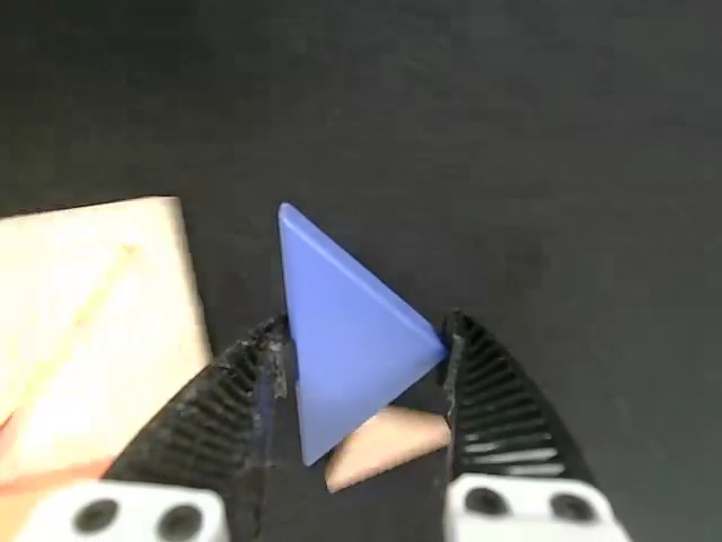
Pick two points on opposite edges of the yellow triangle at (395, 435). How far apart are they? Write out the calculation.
Physical size ≈ 4.4 cm
Edge pixels: (328, 463), (441, 416)
Apparent size = √((441 − 328)² + (463 − 416)²) = 122 px
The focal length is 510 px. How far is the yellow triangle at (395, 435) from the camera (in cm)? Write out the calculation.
Distance from the camera = focal length × physical size ÷ apparent size = 510 × 4.4 ÷ 122 = 18.4 cm
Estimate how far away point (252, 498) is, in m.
0.082
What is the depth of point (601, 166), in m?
0.168
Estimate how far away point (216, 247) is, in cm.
15.4
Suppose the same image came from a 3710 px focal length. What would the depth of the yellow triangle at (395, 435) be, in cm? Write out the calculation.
Distance from the camera = focal length × physical size ÷ apparent size = 3710 × 4.4 ÷ 122 = 133.8 cm
